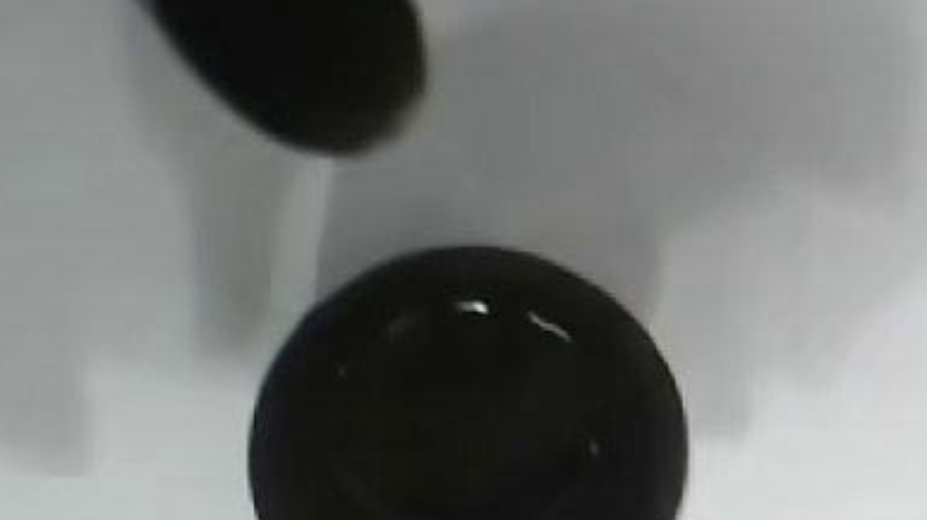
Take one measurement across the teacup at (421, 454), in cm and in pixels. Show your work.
Physical size ≈ 5.9 cm
Edge pixels: (250, 454), (686, 454)
Size in pixels = 686 − 250 = 436 px
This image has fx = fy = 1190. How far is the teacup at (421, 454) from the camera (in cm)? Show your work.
Depth = focal length × physical size ÷ size in pixels = 1190 × 5.9 ÷ 436 = 16.1 cm
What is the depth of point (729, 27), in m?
0.16
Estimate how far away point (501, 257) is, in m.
0.16
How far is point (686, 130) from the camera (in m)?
0.17
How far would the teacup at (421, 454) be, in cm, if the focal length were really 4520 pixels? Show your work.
Depth = focal length × physical size ÷ size in pixels = 4520 × 5.9 ÷ 436 = 61.2 cm
